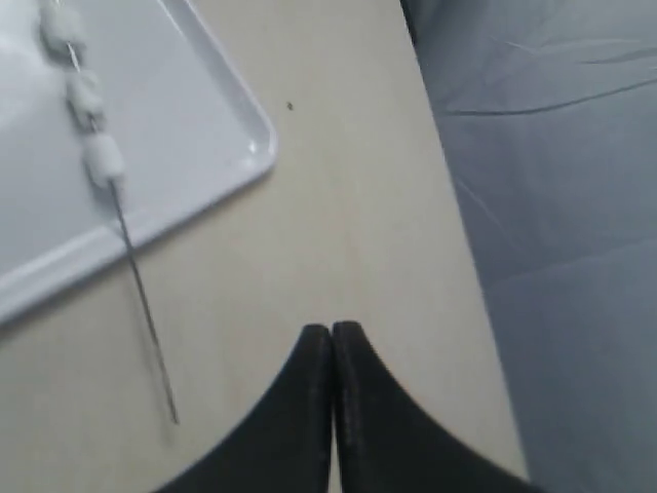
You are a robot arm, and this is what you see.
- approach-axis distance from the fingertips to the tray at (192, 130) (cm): 23.9
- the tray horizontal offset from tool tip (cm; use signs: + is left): +8.8
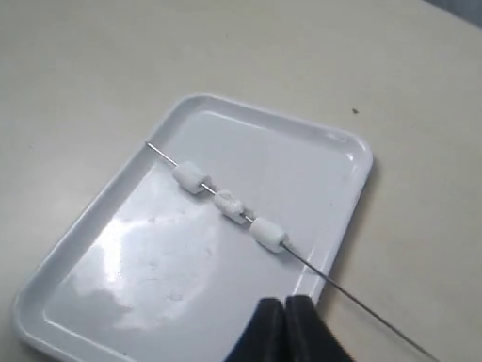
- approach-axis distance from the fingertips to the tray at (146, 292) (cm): 19.5
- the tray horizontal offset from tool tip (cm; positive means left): +9.6
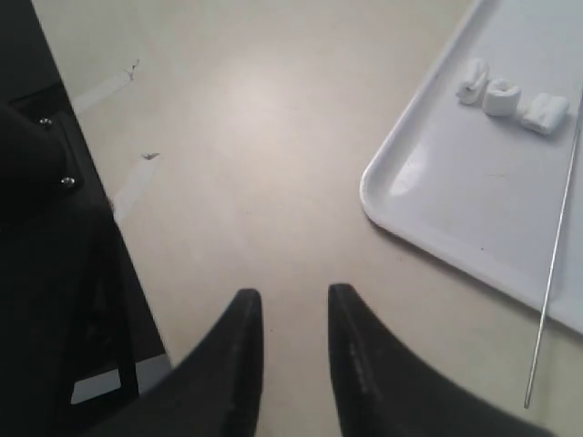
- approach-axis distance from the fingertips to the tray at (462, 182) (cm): 19.7
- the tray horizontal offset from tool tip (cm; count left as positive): -12.1
